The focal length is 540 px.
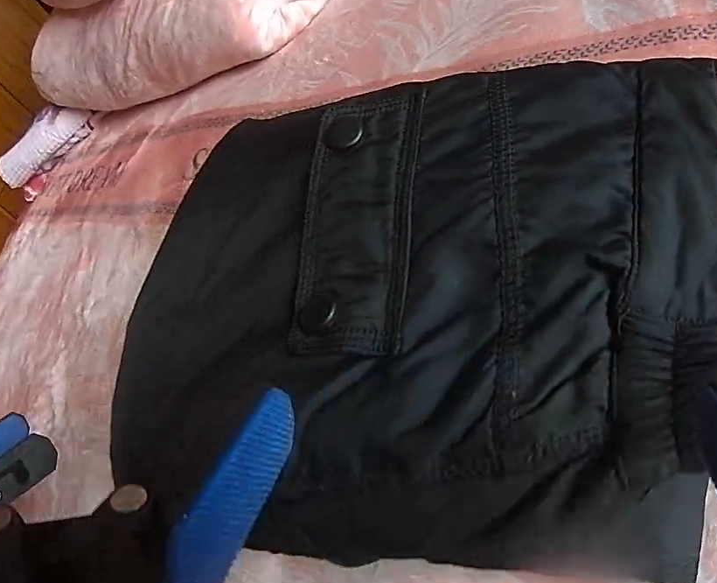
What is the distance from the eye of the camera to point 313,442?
188 mm

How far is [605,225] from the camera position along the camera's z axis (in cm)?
16.2

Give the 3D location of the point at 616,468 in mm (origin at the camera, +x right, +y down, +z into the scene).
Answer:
(75, 55, 142)

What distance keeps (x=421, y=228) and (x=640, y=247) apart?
3.17 inches

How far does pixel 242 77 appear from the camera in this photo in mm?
558

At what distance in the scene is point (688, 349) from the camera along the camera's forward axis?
139 millimetres

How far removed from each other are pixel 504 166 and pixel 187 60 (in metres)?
0.519

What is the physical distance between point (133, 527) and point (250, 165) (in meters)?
0.237

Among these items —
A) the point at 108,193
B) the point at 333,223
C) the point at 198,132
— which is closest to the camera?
the point at 333,223

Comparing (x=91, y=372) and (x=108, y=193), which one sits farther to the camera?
(x=108, y=193)

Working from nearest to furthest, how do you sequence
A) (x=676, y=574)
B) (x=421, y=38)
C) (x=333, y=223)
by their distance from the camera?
(x=676, y=574)
(x=333, y=223)
(x=421, y=38)

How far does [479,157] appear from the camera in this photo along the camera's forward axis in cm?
19.8

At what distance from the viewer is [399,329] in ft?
0.614

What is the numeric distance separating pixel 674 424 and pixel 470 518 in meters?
0.071

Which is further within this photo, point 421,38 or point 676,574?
point 421,38

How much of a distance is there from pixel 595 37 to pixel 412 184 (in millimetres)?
195

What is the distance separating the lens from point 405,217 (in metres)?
0.205

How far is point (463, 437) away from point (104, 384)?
1.218 feet

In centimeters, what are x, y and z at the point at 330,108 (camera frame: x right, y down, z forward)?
(-1.7, -9.0, 25.6)

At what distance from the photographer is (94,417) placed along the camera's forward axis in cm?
41.6

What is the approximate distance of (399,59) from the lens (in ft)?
1.335

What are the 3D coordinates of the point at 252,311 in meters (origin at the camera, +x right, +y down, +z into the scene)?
(-0.048, 0.009, 0.238)

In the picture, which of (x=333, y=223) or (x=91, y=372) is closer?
(x=333, y=223)
